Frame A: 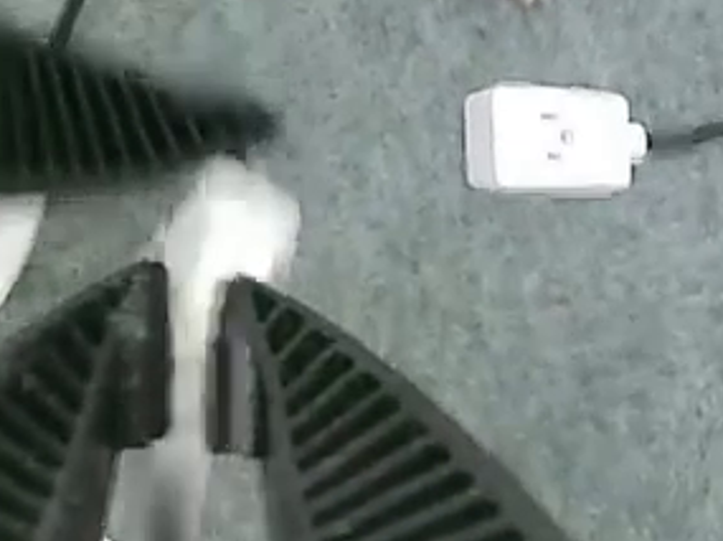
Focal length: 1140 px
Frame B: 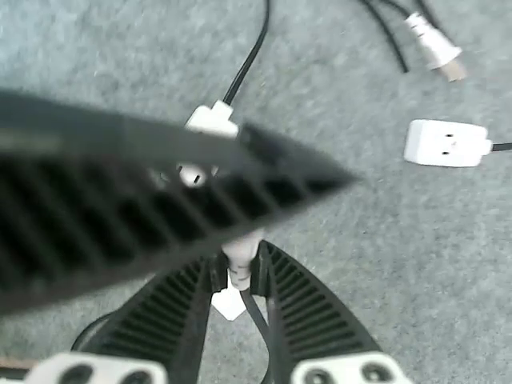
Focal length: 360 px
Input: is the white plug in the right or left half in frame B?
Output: right
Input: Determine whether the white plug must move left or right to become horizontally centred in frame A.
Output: left
